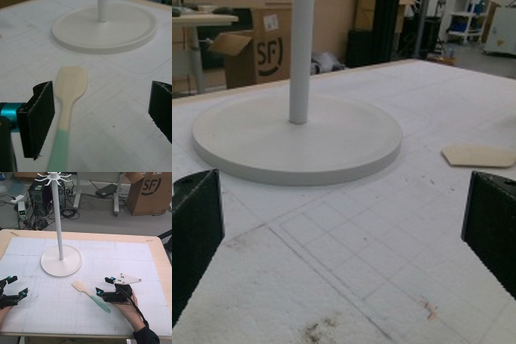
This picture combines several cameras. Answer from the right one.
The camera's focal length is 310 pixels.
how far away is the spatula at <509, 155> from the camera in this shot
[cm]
Around 31.8 cm.

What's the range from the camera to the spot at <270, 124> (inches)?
Around 12.3 in.

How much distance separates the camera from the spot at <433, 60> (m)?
Around 4.194 m.

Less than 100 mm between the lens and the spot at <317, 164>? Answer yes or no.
No.

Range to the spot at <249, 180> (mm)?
Around 237 mm.

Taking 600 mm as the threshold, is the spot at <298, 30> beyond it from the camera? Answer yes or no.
No.

